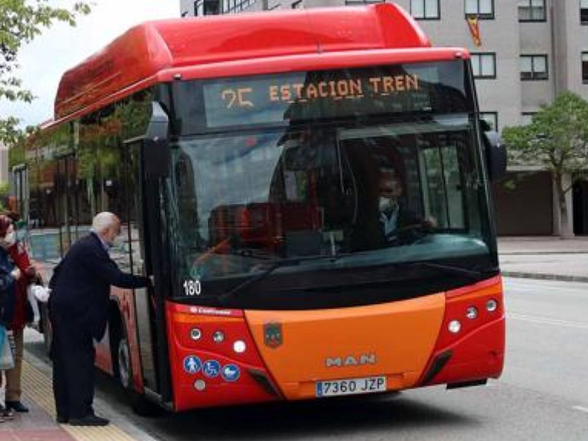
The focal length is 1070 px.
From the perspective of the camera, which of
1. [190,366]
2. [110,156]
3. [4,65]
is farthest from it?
[4,65]

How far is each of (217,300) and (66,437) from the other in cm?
155

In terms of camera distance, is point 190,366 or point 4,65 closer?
point 190,366

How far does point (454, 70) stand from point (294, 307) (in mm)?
2162

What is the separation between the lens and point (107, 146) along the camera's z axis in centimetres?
925

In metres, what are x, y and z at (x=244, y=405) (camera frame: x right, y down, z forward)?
(-0.42, 1.57, 9.08)

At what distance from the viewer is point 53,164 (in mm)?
12029

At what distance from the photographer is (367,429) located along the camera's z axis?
27.3 ft

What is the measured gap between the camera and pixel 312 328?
24.6 ft

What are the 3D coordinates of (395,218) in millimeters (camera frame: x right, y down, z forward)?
(738, -15, 7768)

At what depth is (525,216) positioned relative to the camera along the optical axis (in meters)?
58.8

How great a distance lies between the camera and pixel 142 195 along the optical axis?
26.2ft

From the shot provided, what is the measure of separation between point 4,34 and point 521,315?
9.40 meters

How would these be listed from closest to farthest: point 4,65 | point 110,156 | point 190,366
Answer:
point 190,366
point 110,156
point 4,65

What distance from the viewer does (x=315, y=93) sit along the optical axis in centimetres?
779

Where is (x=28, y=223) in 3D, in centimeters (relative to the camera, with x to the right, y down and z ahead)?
(-353, 4, 1419)

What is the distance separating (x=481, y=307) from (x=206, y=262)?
81.3 inches

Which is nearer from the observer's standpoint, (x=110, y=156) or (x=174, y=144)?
(x=174, y=144)

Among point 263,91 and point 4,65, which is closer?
point 263,91

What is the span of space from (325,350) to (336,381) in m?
0.28

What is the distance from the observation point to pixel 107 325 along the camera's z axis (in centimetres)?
966

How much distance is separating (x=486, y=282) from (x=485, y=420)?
133 centimetres

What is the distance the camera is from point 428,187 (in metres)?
7.88
